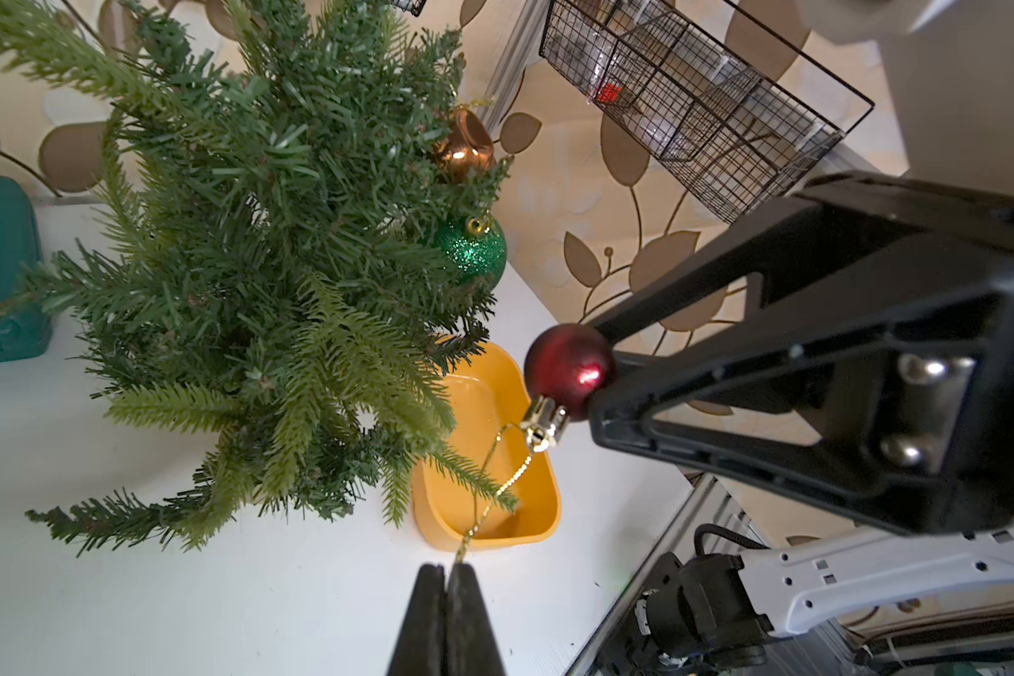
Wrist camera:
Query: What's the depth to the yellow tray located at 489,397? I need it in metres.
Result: 0.593
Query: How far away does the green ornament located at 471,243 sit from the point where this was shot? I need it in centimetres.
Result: 23.3
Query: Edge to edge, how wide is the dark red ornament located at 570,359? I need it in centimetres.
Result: 2.3
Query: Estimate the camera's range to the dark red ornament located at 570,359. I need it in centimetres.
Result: 12.5
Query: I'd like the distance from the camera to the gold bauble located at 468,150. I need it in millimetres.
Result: 208
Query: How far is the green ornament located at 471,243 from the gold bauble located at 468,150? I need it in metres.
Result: 0.045
